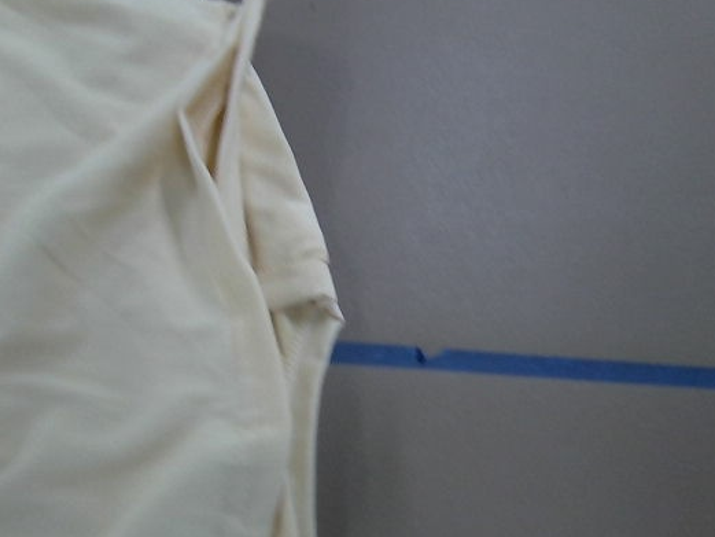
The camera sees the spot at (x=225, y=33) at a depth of 0.306 metres.
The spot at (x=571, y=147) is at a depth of 0.326 metres.
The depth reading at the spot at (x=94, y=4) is 0.299 metres.
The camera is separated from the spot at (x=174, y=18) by 0.301 metres.
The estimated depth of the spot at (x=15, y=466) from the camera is 0.216 metres.
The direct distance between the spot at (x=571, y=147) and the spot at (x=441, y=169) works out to 0.072 metres.
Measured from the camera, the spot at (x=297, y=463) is 0.242 metres away.
